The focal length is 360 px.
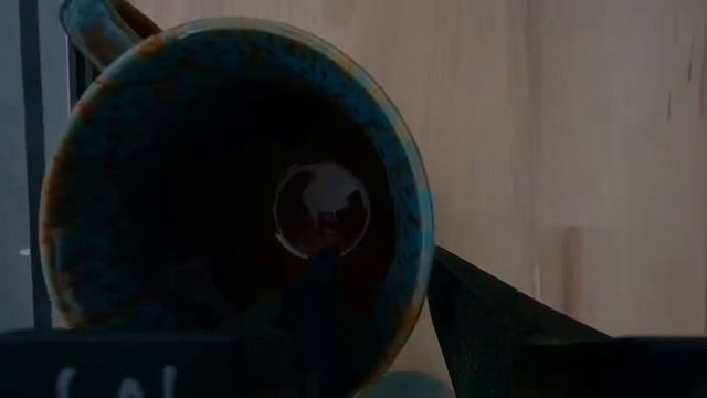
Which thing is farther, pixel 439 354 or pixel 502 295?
pixel 439 354

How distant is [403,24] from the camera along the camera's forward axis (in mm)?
186

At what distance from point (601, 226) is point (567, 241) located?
0.073ft

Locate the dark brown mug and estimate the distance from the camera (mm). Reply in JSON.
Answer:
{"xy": [221, 189], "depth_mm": 146}

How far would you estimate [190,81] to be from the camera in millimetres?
96

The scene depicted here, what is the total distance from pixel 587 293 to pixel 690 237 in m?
0.068

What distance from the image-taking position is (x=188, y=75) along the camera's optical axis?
93 mm

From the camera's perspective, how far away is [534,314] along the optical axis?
2.54 inches

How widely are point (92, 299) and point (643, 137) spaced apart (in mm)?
280

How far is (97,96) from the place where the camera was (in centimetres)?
8.3

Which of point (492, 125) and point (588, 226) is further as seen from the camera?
point (588, 226)

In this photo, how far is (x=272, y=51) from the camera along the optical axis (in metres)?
0.086

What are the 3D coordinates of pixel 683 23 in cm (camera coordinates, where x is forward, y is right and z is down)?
(20.9, 19.3, -10.5)

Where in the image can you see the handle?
(99, 22)

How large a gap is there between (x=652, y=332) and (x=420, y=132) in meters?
0.189

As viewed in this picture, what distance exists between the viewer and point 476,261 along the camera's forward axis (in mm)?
185

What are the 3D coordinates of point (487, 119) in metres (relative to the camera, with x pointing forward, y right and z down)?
(0.182, 0.067, -0.042)

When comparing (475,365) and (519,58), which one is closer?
(475,365)

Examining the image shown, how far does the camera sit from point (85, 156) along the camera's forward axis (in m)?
0.092
